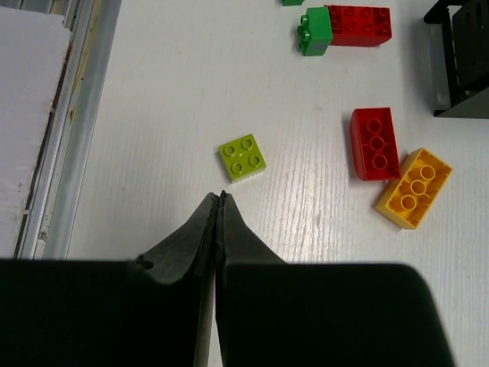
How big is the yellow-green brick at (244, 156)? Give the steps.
True size: about 3.2 cm
Endpoints: (224, 165), (259, 150)
Size in pixels = sqrt((259 - 224)^2 + (165 - 150)^2) = 38 px
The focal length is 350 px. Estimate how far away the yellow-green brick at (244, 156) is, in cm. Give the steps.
Depth = focal length * true size / size in pixels = 350 * 3.2 / 38 = 29.5 cm
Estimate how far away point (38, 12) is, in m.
0.34
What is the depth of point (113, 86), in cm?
32.6
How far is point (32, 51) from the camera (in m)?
0.33
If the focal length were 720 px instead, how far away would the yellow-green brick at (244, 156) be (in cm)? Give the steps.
Depth = focal length * true size / size in pixels = 720 * 3.2 / 38 = 60.6 cm
